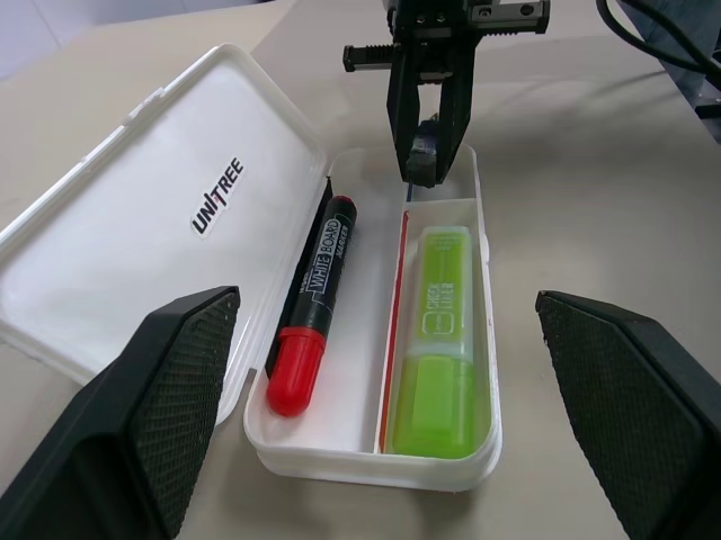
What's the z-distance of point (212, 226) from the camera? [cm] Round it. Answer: About 18cm.
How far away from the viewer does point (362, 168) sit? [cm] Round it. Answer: About 27cm.
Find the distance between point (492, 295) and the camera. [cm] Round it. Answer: About 19cm.
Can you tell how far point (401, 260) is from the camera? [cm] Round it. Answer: About 20cm.
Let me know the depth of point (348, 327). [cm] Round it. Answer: About 19cm.
